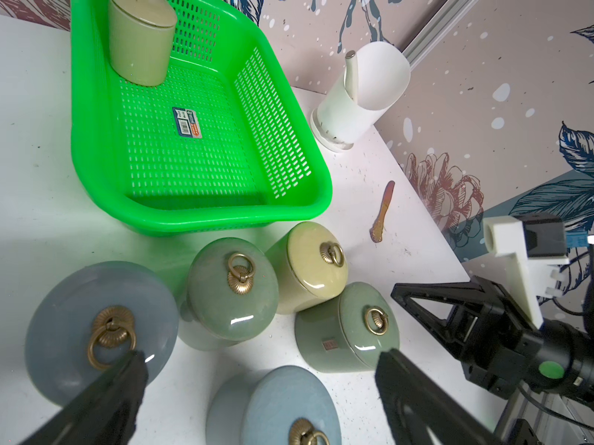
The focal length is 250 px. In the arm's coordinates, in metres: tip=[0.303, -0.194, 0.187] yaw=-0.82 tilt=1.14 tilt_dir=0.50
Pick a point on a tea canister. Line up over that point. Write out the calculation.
Tea canister: pixel (108, 312)
Going straight down, the gripper lands at: (170, 385)
Offset right in the picture ≈ -0.060 m
Offset up in the picture ≈ 0.028 m
Picture right, in the arm's axes = (cos(yaw), sin(yaw)) = (cos(-0.82), sin(-0.82)) = (0.682, -0.731)
Picture up, in the arm's axes = (-sin(yaw), cos(yaw)) = (0.731, 0.682)
Move = offset right * picture right + offset up * picture up = -0.060 * (0.682, -0.731) + 0.028 * (0.731, 0.682) = (-0.020, 0.063) m
Target = tip + move = (0.303, -0.194) + (-0.020, 0.063) = (0.283, -0.131) m
Length of the move = sqrt((-0.020)^2 + 0.063^2) = 0.066 m
Already lined up (within 0.02 m)? 0.066 >= 0.02, so no
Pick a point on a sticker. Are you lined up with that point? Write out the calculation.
Sticker: pixel (184, 116)
Going straight down, the gripper lands at: (170, 385)
Offset right in the picture ≈ -0.048 m, ignoring height (the point only appears right of the landing spot because of the viewpoint)
Offset up in the picture ≈ 0.321 m
Picture right, in the arm's axes = (cos(yaw), sin(yaw)) = (cos(-0.82), sin(-0.82)) = (0.682, -0.731)
Picture up, in the arm's axes = (-sin(yaw), cos(yaw)) = (0.731, 0.682)
Move = offset right * picture right + offset up * picture up = -0.048 * (0.682, -0.731) + 0.321 * (0.731, 0.682) = (0.202, 0.254) m
Target = tip + move = (0.303, -0.194) + (0.202, 0.254) = (0.505, 0.060) m
Length of the move = sqrt(0.202^2 + 0.254^2) = 0.325 m
Lined up (within 0.02 m)? 0.325 >= 0.02, so no
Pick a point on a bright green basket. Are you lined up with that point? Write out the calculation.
Bright green basket: pixel (246, 177)
Going straight down, the gripper lands at: (170, 385)
Offset right in the picture ≈ 0.058 m
Offset up in the picture ≈ 0.253 m
Picture right, in the arm's axes = (cos(yaw), sin(yaw)) = (cos(-0.82), sin(-0.82)) = (0.682, -0.731)
Picture up, in the arm's axes = (-sin(yaw), cos(yaw)) = (0.731, 0.682)
Move = offset right * picture right + offset up * picture up = 0.058 * (0.682, -0.731) + 0.253 * (0.731, 0.682) = (0.224, 0.130) m
Target = tip + move = (0.303, -0.194) + (0.224, 0.130) = (0.527, -0.064) m
Length of the move = sqrt(0.224^2 + 0.130^2) = 0.259 m
Lined up (within 0.02 m)? 0.259 >= 0.02, so no
